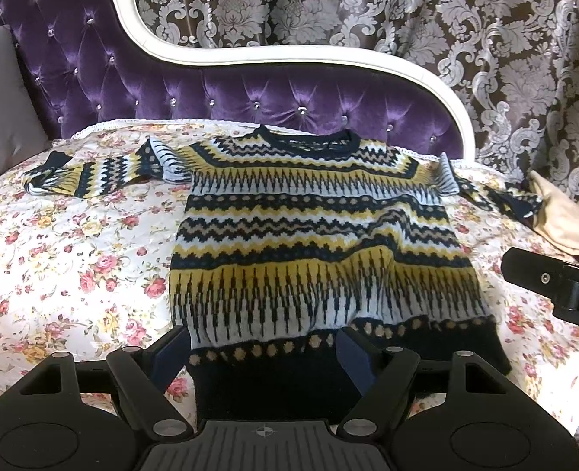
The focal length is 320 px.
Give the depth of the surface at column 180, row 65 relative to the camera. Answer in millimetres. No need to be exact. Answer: Roughly 615 millimeters
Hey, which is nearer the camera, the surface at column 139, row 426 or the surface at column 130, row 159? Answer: The surface at column 139, row 426
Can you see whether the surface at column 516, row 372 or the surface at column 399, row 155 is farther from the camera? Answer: The surface at column 399, row 155
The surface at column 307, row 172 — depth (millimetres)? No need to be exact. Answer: Roughly 503 millimeters
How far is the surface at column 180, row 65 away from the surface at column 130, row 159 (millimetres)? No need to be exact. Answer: Roughly 283 millimeters
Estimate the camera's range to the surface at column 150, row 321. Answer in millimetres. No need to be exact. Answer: Roughly 287 millimeters
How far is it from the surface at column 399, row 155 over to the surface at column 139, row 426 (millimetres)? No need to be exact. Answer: Roughly 631 millimeters
